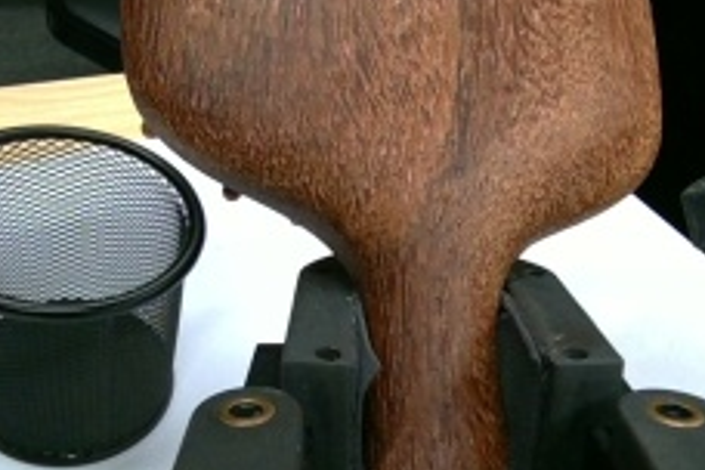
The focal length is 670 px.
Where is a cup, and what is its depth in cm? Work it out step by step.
Pixel: (51, 214)
Edge pixels: (20, 128), (129, 443)
Size in the image = √((129 − 20)² + (443 − 128)²) = 333 px
Actual size ≈ 12.5 cm
Depth = focal length × actual size / size in the image = 670 × 12.5 / 333 = 25.2 cm
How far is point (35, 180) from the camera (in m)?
0.242
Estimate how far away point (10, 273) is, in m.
0.245
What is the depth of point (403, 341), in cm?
8.3
